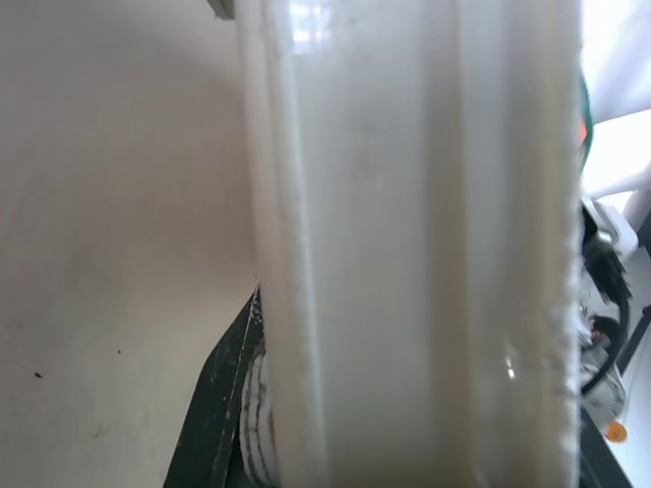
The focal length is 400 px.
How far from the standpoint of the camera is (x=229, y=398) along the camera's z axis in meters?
0.07

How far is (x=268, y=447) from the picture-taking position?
0.197 ft

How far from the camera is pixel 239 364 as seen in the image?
2.69 inches

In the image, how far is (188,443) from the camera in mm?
61

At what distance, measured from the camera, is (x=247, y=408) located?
0.203 feet

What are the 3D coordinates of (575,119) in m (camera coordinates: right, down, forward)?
(0.036, -0.018, 0.057)

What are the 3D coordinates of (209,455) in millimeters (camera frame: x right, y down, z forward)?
(-17, 31, 59)

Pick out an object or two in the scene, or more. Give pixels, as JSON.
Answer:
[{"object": "box", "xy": [407, 255]}]

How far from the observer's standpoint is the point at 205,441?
61 mm

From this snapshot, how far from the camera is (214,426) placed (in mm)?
62

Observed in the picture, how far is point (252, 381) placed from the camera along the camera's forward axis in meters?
0.06
